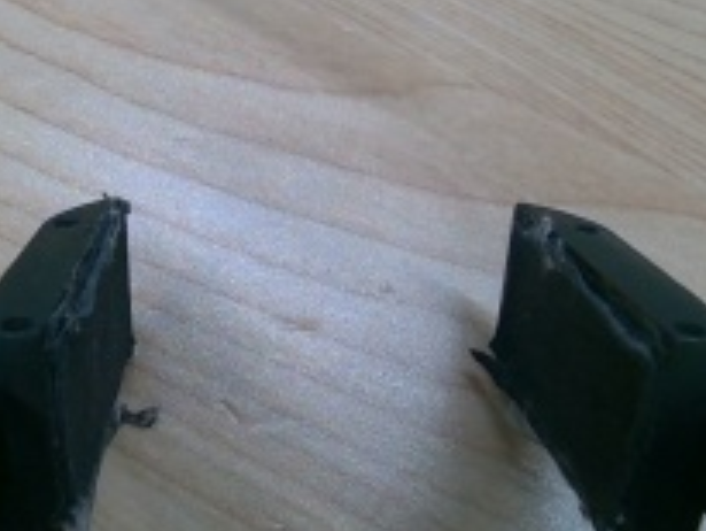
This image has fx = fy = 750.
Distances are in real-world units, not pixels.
Operator: how far between the spot at pixel <270, 363> and the spot at pixel <356, 505>
Robot: approx 0.022 metres
Operator: How far from the camera would you say the spot at pixel <270, 363> is?
Robot: The depth is 0.107 metres.
Operator: Find the distance between the spot at pixel <170, 463> and the camera.
Robot: Somewhere near 0.099 metres.
Operator: depth of the spot at pixel <184, 136>
Robot: I'd estimate 0.123 metres.
